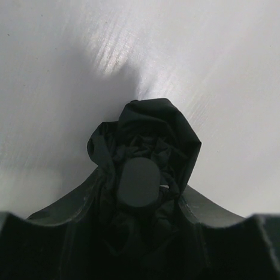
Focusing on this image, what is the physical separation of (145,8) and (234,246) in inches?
4.07

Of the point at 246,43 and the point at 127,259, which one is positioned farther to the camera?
the point at 246,43

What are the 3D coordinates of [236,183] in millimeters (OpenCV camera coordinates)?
(104, 46, 249)

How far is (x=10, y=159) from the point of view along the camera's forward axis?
0.400ft

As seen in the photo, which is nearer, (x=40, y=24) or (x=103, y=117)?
(x=40, y=24)

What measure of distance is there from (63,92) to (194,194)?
7.8cm

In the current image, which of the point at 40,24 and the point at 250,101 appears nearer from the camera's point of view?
the point at 40,24

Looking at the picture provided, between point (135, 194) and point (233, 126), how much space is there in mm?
131

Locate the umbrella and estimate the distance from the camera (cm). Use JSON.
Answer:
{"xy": [153, 132], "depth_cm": 10.2}

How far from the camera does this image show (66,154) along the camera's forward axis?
0.14 metres

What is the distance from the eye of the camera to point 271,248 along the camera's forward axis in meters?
0.03

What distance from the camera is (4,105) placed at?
0.344 ft

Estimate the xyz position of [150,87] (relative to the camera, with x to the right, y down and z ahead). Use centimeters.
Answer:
(0.6, -3.0, 13.3)

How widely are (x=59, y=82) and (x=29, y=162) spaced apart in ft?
0.16

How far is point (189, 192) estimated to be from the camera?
10.4cm

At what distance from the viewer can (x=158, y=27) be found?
11.4cm

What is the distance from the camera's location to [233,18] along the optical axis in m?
0.13

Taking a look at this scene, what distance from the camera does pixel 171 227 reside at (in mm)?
83
